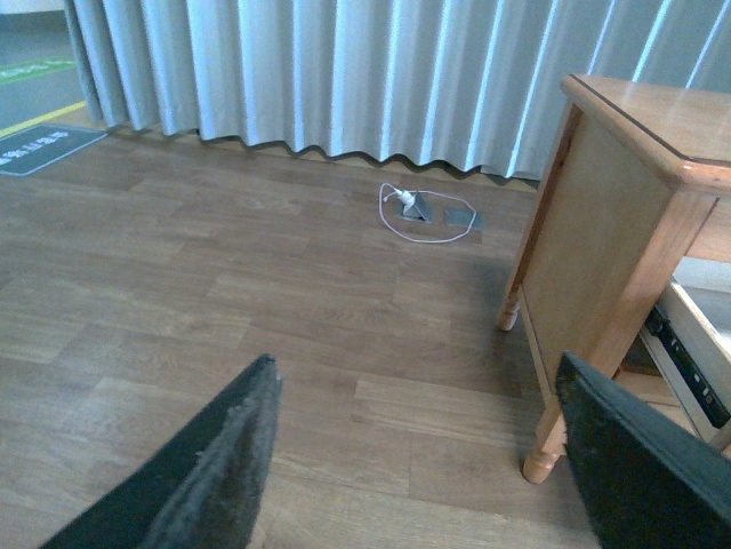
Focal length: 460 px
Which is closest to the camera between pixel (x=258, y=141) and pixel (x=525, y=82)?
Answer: Pixel (x=525, y=82)
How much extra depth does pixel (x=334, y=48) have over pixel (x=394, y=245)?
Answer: 0.24 m
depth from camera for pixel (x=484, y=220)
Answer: 1.47 m
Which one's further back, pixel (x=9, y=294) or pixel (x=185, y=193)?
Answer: Pixel (x=185, y=193)
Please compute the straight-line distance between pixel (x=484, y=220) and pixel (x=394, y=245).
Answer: 0.37 m
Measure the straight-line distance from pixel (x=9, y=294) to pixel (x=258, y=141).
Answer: 1.05 m
